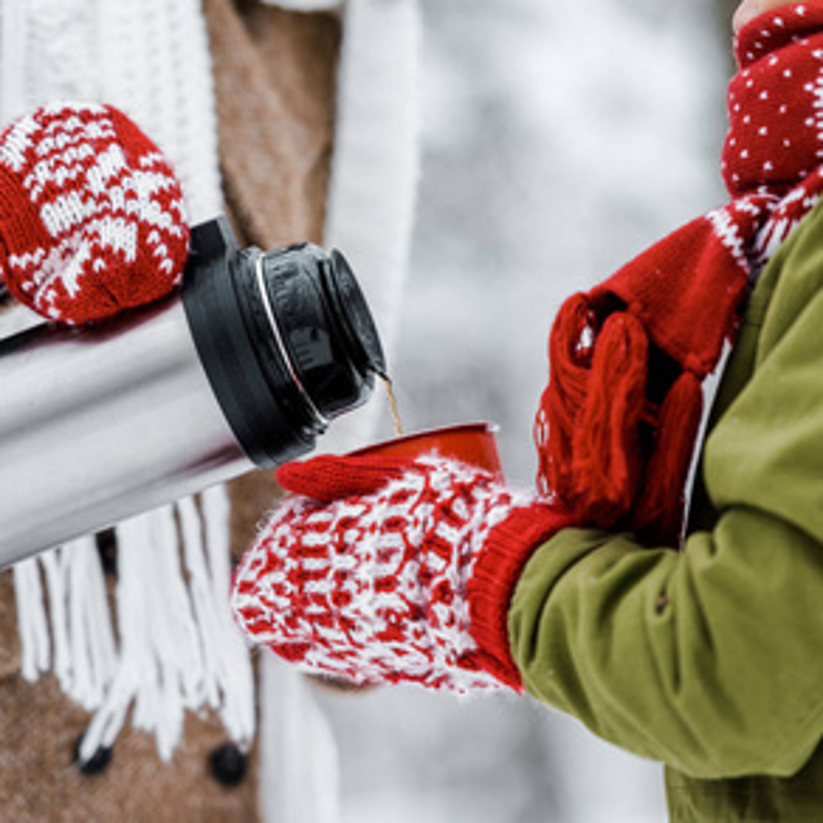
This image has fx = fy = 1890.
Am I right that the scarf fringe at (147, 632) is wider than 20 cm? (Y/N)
N.
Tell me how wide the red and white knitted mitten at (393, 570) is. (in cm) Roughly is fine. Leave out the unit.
11
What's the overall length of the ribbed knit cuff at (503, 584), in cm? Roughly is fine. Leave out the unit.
8
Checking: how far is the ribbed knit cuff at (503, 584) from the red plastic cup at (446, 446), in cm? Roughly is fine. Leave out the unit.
13
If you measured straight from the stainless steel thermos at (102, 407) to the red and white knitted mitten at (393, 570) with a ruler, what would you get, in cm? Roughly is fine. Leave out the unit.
19
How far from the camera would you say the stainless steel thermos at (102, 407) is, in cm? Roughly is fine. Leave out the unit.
101
